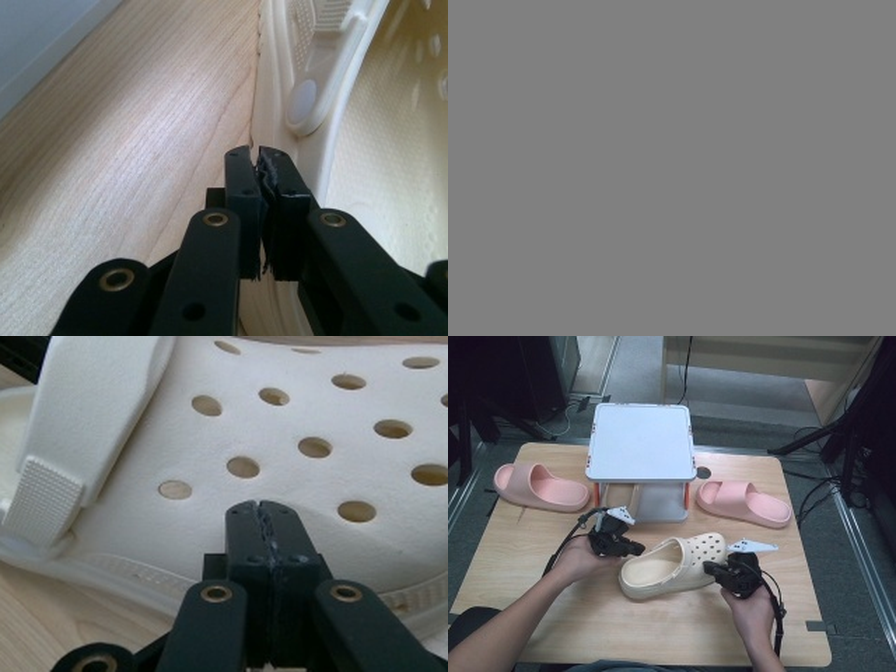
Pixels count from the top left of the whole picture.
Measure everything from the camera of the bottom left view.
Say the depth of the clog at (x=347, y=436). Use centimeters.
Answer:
13.1 centimeters from the camera.
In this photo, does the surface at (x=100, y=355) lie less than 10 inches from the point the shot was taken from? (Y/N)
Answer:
Y
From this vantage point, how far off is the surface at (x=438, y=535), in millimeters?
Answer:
The depth is 97 millimeters.
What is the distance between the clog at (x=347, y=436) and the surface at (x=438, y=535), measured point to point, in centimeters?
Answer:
Close to 4.8 centimeters.
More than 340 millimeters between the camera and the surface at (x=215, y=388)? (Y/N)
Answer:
N
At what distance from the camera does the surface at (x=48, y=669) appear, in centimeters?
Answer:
About 17.1 centimeters.
